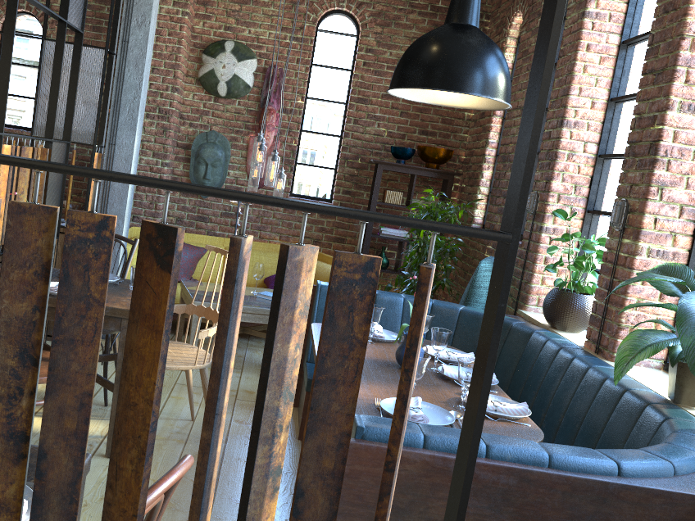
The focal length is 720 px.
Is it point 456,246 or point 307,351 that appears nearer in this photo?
point 307,351

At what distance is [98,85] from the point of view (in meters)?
4.82

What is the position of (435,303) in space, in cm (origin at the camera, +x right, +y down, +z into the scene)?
(52, 26, 440)

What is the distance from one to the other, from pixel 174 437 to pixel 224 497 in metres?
0.67

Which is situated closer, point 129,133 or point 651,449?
point 651,449

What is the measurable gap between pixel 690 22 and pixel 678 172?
652 mm

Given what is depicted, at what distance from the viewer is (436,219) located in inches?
220

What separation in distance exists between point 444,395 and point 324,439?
214 cm

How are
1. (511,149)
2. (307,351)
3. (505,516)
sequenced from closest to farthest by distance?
(505,516) < (307,351) < (511,149)

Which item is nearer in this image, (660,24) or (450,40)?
(450,40)

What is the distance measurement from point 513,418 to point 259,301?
2683 millimetres

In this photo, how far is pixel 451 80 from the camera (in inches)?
114

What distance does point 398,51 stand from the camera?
264 inches

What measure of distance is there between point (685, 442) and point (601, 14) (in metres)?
2.99

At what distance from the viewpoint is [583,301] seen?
4.07 metres

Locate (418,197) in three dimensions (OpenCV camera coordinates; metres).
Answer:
(0.66, -0.59, 6.88)

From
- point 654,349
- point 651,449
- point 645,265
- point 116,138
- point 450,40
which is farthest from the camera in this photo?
point 116,138

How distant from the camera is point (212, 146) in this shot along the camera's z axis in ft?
21.5

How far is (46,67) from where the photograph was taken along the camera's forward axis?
4777 millimetres

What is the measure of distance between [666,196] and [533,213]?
1.36 meters

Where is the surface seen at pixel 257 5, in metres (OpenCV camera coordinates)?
(-0.83, -2.33, 6.53)

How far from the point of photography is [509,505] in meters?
1.97

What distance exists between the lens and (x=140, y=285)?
2.90 ft
